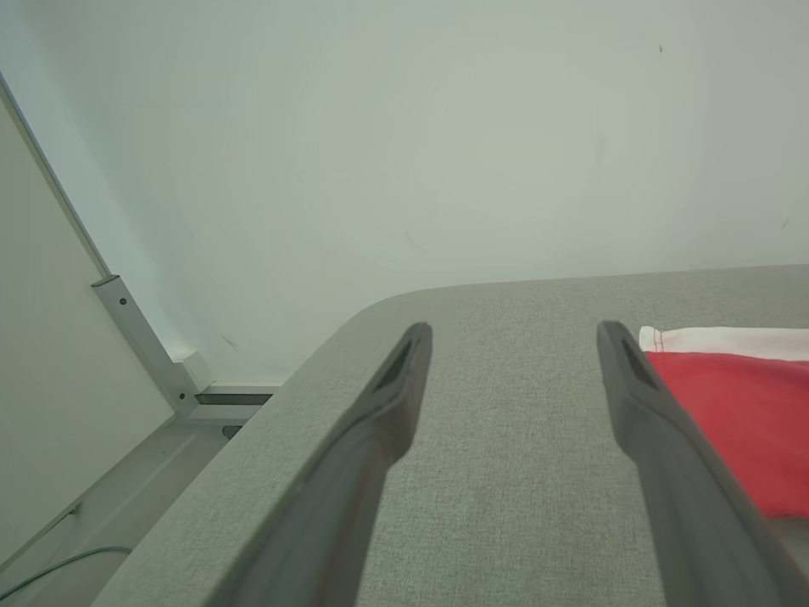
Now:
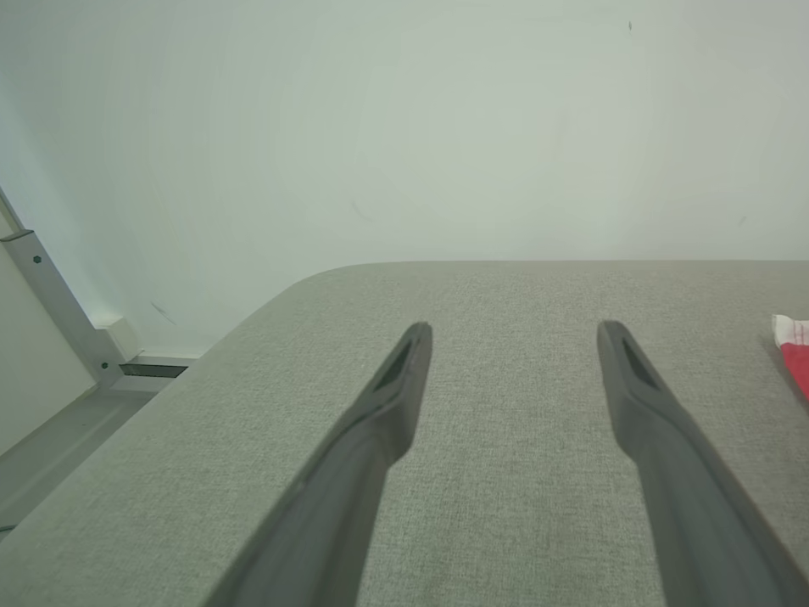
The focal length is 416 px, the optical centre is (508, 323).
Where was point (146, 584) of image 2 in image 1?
hidden
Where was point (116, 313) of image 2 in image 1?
[190, 347]
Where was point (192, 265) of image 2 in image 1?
[259, 299]
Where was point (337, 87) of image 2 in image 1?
[389, 130]
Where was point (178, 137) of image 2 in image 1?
[246, 184]
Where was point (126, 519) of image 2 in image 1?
[248, 527]
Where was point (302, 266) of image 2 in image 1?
[359, 295]
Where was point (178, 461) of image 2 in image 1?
[286, 475]
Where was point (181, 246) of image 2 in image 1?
[249, 283]
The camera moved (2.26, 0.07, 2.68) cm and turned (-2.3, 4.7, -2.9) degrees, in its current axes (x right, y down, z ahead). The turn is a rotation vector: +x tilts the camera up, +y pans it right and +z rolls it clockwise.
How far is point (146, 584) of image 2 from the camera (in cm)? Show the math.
In image 1: hidden, so can't triangulate
Estimated depth ≈ 19.4 cm
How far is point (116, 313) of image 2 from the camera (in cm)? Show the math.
In image 1: (190, 347)
Lens distortion: too large to triangulate
Estimated depth ≈ 84.7 cm
